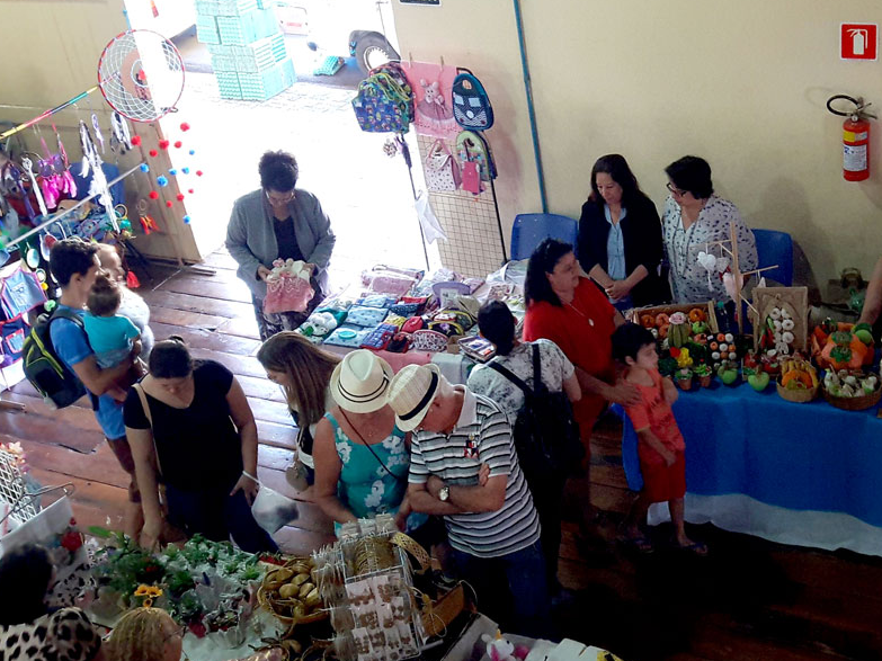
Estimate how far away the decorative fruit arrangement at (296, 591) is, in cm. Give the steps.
Edge pixels: (256, 595), (321, 595)
Actual size ≈ 23.2 cm
Size in pixels = 321 - 256 = 65 px
Focal length ≈ 1050 px
Depth = focal length · actual size / size in pixels = 1050 · 23.2 / 65 = 374.8 cm
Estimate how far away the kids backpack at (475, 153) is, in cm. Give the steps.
Edge pixels: (467, 130), (483, 181)
Actual size ≈ 31.6 cm
Size in pixels = √((483 - 467)² + (181 - 130)²) = 53 px
Depth = focal length · actual size / size in pixels = 1050 · 31.6 / 53 = 626.0 cm
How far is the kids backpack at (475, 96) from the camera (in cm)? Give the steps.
Edge pixels: (469, 70), (474, 132)
Actual size ≈ 35.5 cm
Size in pixels = √((474 - 469)² + (132 - 70)²) = 62 px
Depth = focal length · actual size / size in pixels = 1050 · 35.5 / 62 = 601.2 cm
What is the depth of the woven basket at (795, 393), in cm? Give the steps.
Edge pixels: (777, 393), (818, 394)
Actual size ≈ 17.4 cm
Size in pixels = √((818 - 777)² + (394 - 393)²) = 41 px
Depth = focal length · actual size / size in pixels = 1050 · 17.4 / 41 = 445.6 cm
